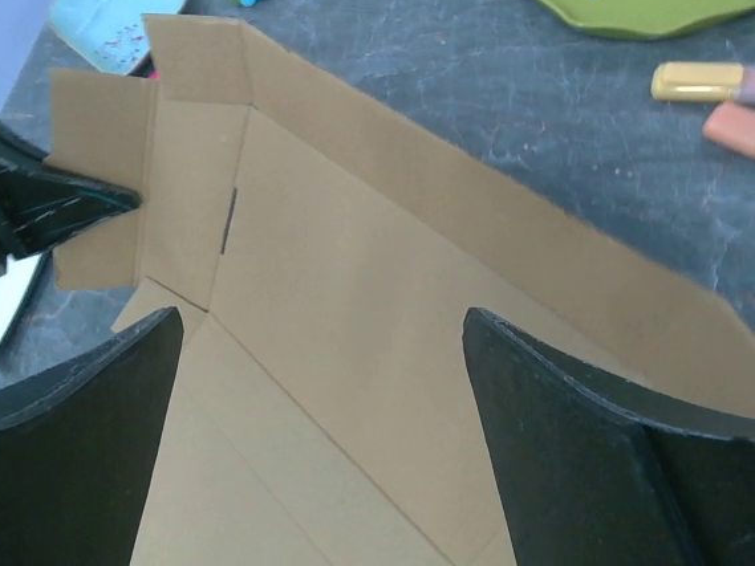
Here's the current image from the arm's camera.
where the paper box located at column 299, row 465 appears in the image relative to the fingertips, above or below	Below.
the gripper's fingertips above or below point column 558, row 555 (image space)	Above.
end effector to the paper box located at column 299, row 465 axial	4.1 cm.
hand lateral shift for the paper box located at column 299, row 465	Left: 1.8 cm.
